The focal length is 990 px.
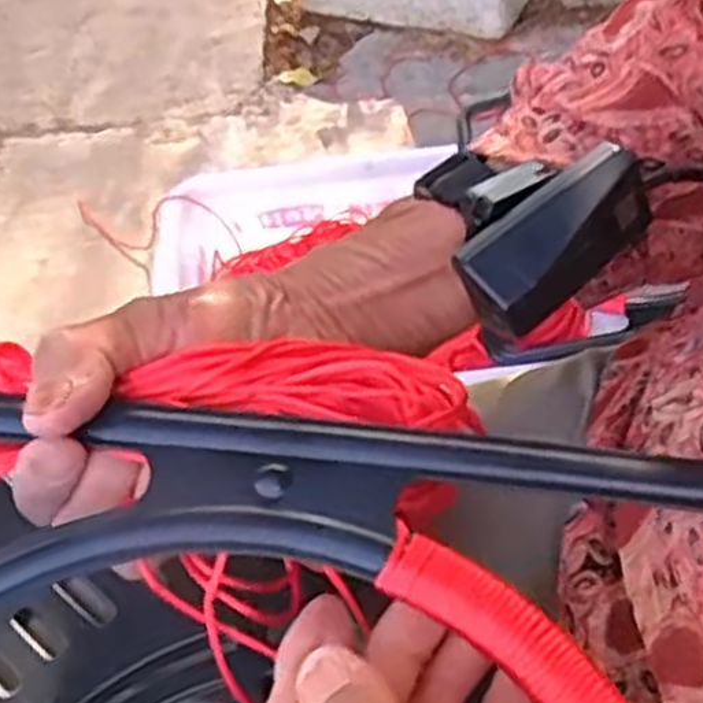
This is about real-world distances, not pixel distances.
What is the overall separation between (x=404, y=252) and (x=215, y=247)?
0.73 meters

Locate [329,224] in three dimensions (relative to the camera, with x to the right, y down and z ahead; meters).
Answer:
(-0.022, -0.131, 1.043)

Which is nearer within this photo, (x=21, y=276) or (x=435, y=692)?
(x=435, y=692)

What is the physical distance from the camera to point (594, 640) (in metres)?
0.34

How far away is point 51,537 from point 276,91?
1.09 metres

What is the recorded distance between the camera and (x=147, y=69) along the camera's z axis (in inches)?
54.11

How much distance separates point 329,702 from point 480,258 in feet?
0.51

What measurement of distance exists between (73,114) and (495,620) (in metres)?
1.21

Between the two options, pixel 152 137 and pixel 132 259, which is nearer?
pixel 132 259

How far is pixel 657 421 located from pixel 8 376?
21.7cm

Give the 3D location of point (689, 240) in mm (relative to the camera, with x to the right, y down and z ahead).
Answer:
(137, -45, 396)

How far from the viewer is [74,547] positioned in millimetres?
294

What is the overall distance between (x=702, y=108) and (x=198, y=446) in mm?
225

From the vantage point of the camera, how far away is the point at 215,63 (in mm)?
1362

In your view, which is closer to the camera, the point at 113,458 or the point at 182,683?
the point at 113,458

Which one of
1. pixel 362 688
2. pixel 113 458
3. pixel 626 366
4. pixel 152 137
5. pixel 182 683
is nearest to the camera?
pixel 362 688

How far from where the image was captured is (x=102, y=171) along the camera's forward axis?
4.099 feet

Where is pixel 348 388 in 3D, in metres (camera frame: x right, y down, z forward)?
(-0.001, 0.012, 0.323)

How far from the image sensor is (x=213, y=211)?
1.06 meters

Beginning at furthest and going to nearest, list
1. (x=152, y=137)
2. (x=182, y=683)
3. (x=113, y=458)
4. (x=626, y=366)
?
(x=152, y=137) > (x=626, y=366) > (x=182, y=683) > (x=113, y=458)

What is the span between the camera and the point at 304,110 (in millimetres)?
1274

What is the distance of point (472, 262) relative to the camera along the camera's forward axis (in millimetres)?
332

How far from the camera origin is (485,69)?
1278 mm
